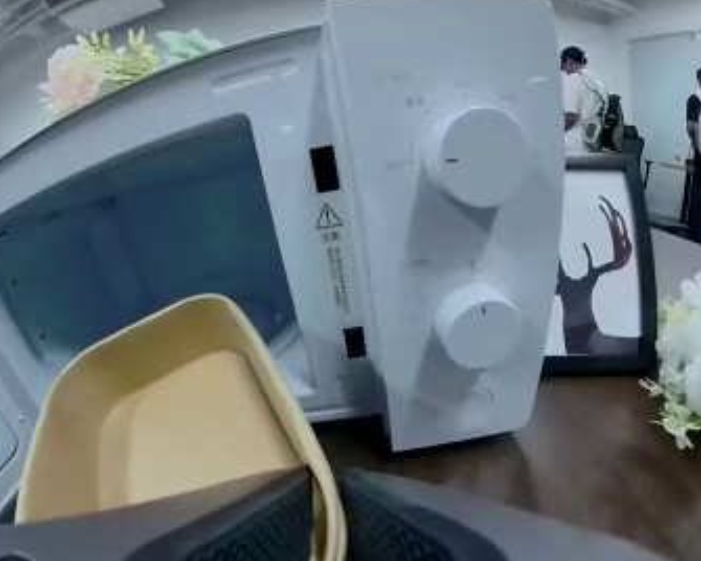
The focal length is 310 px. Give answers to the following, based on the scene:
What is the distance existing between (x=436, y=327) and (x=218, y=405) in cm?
11.8

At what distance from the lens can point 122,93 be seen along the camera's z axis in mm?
135

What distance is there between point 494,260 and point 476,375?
0.223ft

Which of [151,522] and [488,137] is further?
[488,137]

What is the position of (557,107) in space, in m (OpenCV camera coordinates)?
(0.090, -0.077, 0.119)

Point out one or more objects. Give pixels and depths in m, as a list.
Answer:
- container (160, 419): 0.143 m

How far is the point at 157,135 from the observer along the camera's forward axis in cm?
14.7

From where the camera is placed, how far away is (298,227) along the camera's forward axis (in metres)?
0.170

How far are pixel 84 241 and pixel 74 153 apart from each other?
0.278 m

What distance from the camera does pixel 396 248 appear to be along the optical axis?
14.2 cm

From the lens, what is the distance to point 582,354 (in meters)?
0.247

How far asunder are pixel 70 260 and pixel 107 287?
0.074 metres

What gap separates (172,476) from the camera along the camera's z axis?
125 millimetres

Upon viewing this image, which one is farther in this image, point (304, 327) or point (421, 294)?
point (304, 327)

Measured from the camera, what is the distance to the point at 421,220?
0.449ft

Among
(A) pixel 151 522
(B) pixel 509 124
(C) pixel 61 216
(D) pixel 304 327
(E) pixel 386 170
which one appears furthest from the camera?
(C) pixel 61 216

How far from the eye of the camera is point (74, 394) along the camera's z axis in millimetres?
132

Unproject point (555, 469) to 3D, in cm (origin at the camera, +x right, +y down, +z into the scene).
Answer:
(13.8, 12.1, 16.7)
